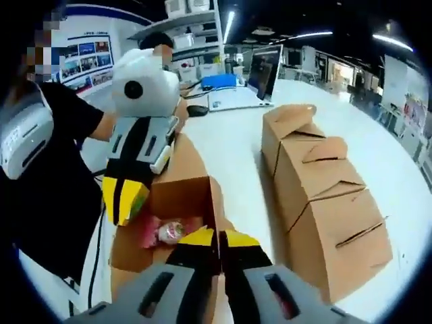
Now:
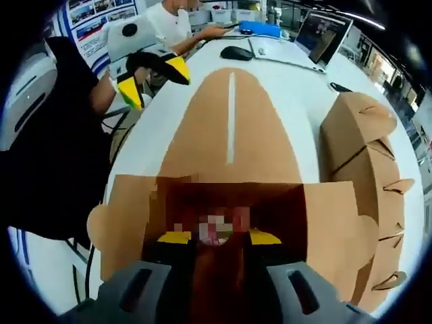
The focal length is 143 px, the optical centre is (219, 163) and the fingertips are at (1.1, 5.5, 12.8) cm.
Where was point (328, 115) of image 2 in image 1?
[262, 138]
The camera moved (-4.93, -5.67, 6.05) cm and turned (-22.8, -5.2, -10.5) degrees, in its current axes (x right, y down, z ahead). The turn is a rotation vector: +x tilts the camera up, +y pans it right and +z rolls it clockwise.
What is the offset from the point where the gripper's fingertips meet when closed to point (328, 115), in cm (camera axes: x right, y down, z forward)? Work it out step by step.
Match in image 1: (262, 138)
Lens distortion: too large to triangulate
Depth ≈ 17.1 cm
Right of the camera ≈ 17.6 cm
Down from the camera ≈ -7.6 cm
From the fingertips = (right, down, depth) − fingertips = (17.6, -7.6, 17.1) − (1.1, 5.5, 12.8) = (16.5, -13.1, 4.3) cm
Between the fingers? no
